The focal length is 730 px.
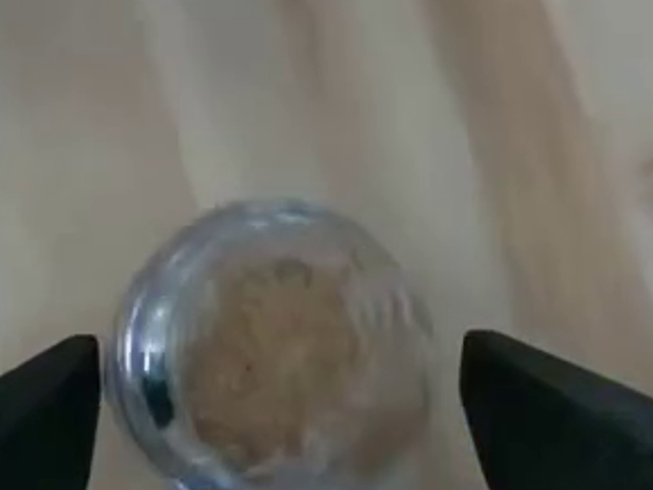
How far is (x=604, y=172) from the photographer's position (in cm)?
17.8

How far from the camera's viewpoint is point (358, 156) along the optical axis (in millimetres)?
157

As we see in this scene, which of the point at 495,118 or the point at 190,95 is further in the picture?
the point at 495,118

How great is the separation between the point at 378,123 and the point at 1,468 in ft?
0.373

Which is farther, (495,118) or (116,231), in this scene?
(495,118)

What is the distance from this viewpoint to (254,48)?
0.154 metres

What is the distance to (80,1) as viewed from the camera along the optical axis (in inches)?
5.61

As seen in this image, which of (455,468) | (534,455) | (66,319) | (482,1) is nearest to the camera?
(534,455)

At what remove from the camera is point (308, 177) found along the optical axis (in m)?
0.153

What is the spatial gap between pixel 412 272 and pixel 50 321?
0.074 m

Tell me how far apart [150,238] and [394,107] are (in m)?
0.061

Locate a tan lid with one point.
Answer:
(267, 360)

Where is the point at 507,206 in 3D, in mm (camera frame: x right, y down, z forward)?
(38, -8, 167)

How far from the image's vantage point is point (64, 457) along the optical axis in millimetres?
85

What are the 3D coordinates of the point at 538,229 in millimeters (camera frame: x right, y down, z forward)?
(45, -3, 169)

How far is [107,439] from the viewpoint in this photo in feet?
0.430

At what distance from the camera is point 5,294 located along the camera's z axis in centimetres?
12.8

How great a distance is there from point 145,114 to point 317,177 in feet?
0.123
